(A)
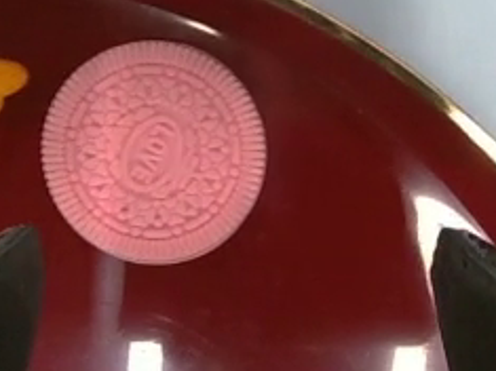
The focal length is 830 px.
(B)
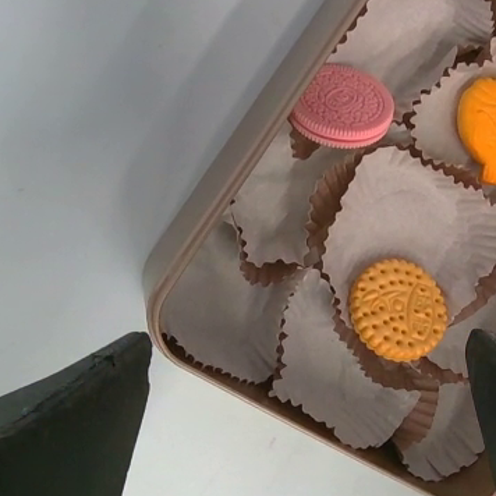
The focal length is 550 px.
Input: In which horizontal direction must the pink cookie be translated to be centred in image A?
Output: right
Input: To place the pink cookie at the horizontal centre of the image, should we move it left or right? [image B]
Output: left
